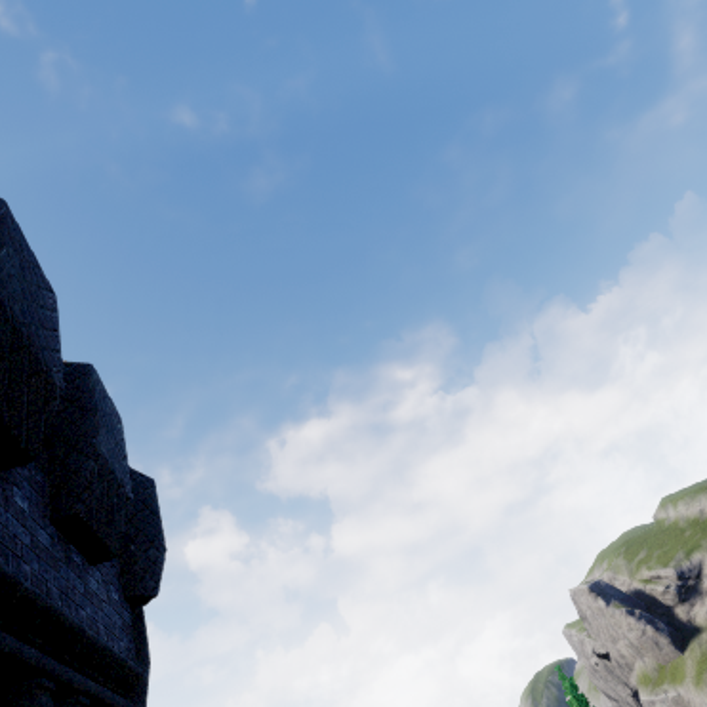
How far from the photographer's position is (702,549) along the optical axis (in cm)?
7547

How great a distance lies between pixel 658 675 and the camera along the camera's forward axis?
76331mm

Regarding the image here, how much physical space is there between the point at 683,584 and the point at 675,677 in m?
9.99

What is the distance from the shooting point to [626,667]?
83.1 m

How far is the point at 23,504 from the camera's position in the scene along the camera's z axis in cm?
550

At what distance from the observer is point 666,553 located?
80.7 meters

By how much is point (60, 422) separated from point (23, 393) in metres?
1.91

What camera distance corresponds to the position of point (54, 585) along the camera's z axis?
19.1ft

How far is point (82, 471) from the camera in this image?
6376 mm

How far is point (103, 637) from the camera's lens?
23.0ft

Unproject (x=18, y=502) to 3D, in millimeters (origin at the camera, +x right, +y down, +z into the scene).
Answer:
(-2846, 1216, 5375)

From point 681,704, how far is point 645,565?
1547cm

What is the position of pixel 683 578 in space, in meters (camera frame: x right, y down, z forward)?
(39.64, 26.32, 75.93)

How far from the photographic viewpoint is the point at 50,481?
631 cm

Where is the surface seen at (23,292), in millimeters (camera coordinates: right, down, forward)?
(-2700, -536, 5003)

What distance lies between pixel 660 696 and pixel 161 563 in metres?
83.3
